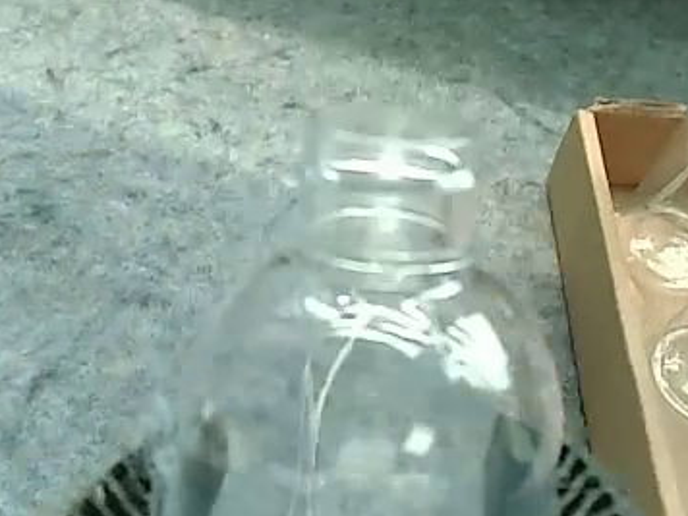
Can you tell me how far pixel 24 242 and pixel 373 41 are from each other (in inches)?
6.34

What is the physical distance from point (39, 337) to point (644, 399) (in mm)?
181

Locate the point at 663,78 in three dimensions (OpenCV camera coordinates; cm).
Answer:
(13.3, -7.5, 36.8)

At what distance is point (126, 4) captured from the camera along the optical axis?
1.154 ft

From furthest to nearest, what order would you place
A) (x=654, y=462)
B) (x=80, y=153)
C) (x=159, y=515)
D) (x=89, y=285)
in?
(x=80, y=153)
(x=89, y=285)
(x=654, y=462)
(x=159, y=515)

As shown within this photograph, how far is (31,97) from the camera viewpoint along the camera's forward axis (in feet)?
1.053

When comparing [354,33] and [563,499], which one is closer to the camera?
[563,499]

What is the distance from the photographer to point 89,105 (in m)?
0.322

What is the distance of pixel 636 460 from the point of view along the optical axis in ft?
0.784

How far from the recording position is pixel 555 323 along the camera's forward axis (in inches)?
11.68

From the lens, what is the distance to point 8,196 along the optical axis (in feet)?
0.972

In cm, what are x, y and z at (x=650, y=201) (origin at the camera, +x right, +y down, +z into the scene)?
(11.1, -2.0, 32.0)

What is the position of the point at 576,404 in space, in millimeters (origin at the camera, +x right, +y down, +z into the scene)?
(75, 47, 281)

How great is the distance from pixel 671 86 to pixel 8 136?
0.263 meters

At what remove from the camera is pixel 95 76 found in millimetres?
330

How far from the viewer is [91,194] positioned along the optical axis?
301mm

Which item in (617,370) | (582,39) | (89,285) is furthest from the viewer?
(582,39)

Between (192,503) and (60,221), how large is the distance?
208mm

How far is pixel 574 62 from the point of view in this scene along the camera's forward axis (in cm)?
36.6

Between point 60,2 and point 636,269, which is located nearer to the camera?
point 636,269

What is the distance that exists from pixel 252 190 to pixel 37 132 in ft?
0.262

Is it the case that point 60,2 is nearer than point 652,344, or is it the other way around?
point 652,344

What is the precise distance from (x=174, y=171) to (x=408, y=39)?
116 millimetres
